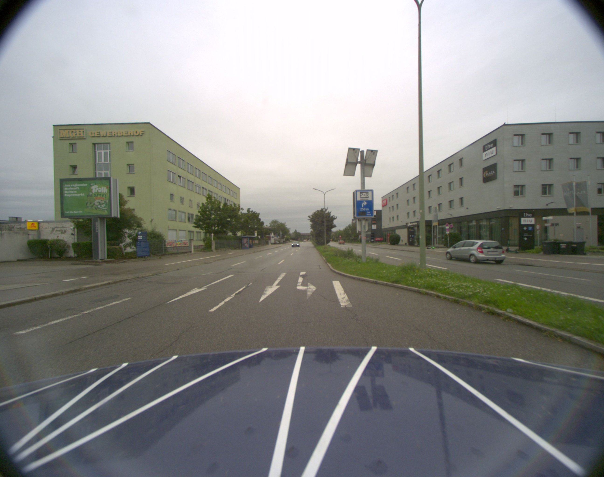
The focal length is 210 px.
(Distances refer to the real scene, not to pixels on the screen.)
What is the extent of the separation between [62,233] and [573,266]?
117 ft

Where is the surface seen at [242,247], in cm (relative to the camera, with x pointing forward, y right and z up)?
(4141, -1186, -138)

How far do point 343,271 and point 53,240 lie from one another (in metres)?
24.2

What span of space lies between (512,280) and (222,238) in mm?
33360

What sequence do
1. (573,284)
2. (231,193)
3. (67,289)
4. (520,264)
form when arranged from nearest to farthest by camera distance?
(573,284), (67,289), (520,264), (231,193)

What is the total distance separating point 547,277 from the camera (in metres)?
8.96

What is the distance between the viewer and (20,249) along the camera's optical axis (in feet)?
54.6

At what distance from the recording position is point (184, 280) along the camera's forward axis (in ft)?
33.3

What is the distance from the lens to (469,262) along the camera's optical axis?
14772 mm

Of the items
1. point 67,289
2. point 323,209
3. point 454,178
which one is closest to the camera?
point 67,289

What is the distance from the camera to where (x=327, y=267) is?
11964 mm

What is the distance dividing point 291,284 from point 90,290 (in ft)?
25.6

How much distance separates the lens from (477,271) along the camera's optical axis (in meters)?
10.6

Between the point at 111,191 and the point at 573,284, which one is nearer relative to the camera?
the point at 573,284

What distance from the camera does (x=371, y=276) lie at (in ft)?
27.2

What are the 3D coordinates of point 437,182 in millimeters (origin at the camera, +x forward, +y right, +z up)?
(40189, 25379, 11023)

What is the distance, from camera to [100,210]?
14828 mm

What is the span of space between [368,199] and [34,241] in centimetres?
2546

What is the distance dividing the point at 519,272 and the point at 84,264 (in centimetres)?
2554

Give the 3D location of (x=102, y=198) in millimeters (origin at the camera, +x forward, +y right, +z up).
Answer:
(14830, -14022, 2939)

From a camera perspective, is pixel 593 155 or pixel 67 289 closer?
pixel 67 289

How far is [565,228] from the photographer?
25.9 m

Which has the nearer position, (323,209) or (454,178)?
(454,178)
